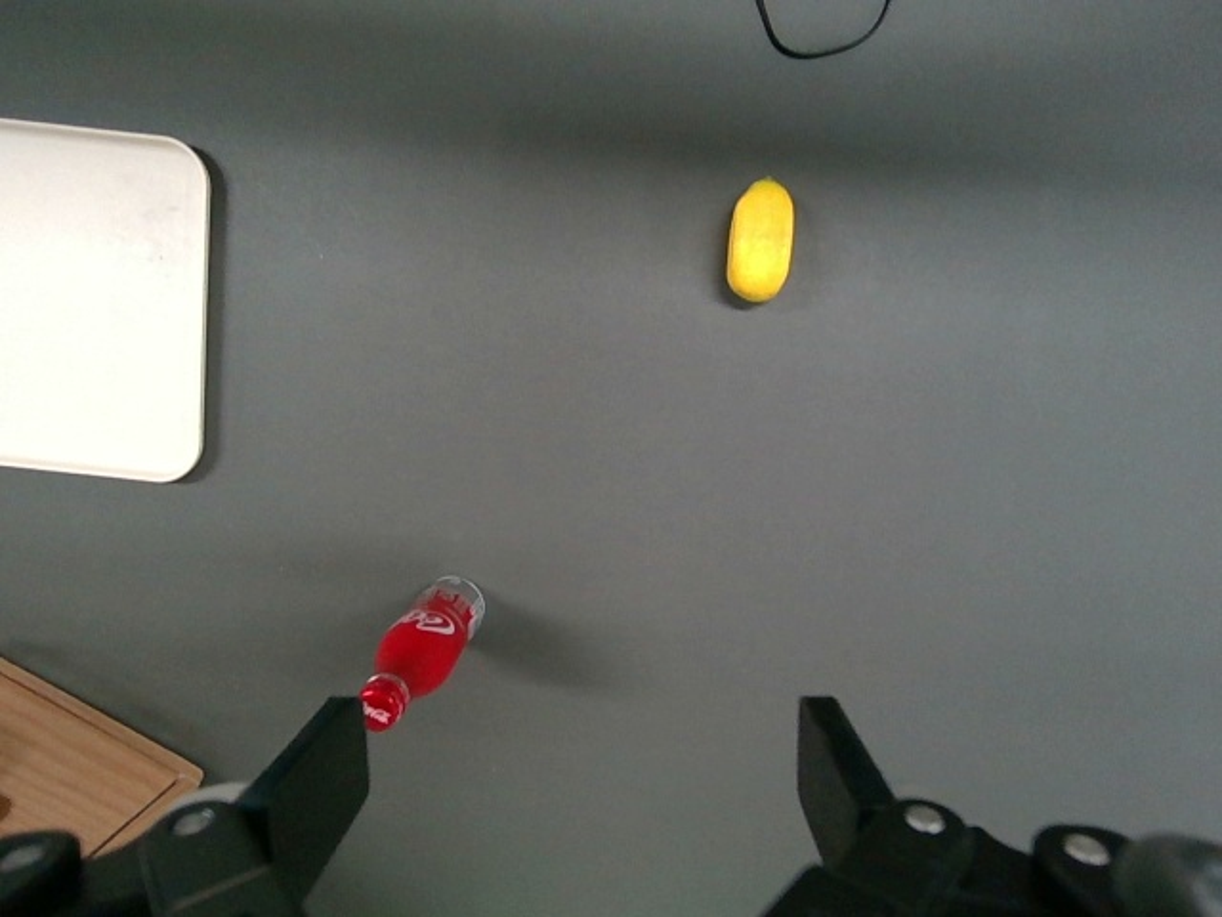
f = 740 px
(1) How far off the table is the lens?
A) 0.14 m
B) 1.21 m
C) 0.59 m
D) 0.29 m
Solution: C
